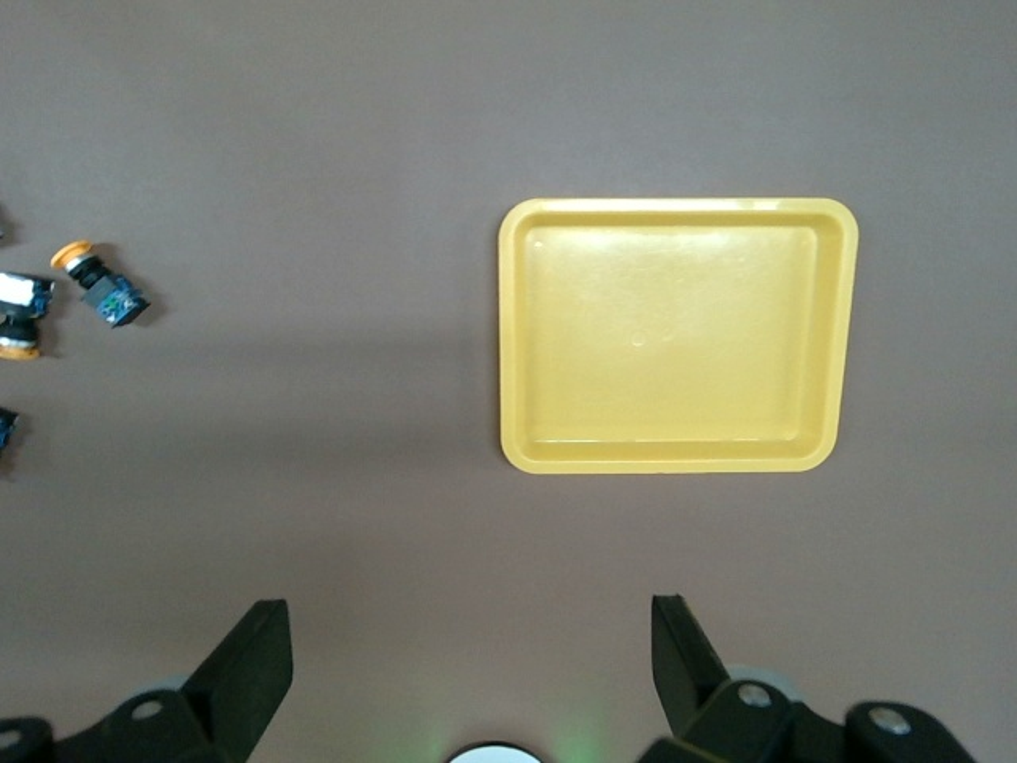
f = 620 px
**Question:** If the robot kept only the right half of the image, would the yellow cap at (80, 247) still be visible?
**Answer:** no

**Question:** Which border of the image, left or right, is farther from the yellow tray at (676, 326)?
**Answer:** left

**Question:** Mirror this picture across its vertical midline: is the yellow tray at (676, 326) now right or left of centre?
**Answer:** left

